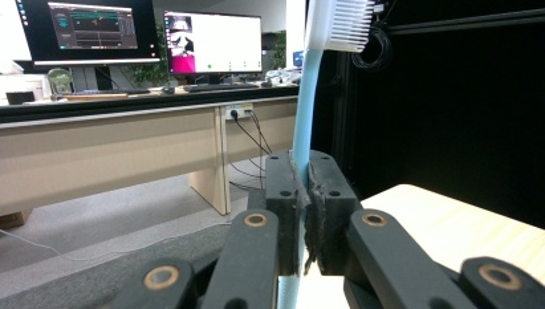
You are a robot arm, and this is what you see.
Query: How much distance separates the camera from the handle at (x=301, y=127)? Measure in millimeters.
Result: 100mm or so.
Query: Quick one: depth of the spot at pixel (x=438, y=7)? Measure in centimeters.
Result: 103.8cm, roughly.
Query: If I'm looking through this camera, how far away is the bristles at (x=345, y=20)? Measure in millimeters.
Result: Looks like 93mm.
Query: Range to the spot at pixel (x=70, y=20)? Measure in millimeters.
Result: Depth: 1327mm.
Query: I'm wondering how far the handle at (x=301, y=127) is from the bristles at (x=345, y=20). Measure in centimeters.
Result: Just about 3.7cm.
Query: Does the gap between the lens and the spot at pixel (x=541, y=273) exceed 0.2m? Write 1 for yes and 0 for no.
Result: 1
